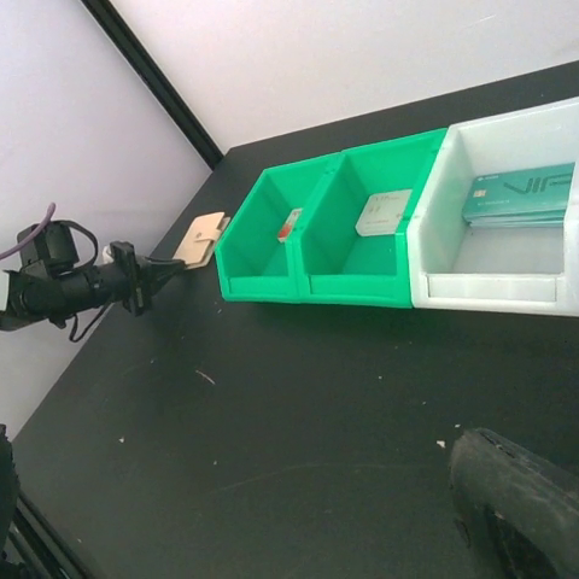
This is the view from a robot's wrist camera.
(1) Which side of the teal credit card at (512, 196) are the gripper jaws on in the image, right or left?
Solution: left
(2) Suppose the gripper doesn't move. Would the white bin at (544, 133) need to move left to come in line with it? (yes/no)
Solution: yes
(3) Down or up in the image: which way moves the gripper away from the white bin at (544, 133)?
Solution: down
